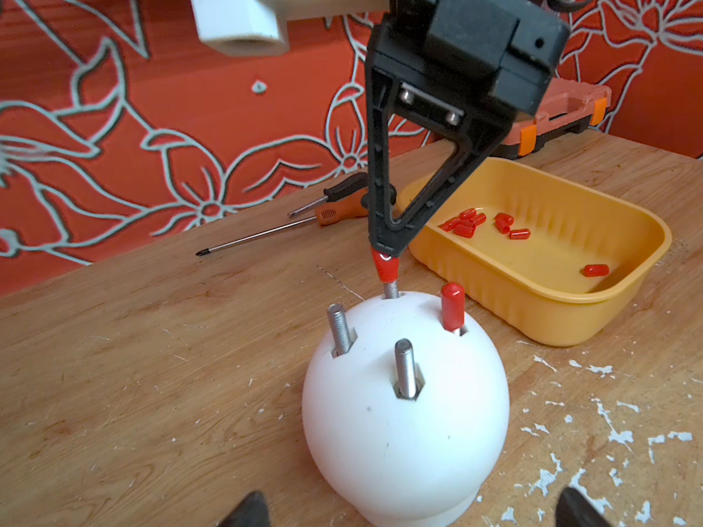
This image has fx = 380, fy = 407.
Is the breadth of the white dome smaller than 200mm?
yes
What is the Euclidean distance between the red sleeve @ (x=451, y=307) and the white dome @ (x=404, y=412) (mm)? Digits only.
54
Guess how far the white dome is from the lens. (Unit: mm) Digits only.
173
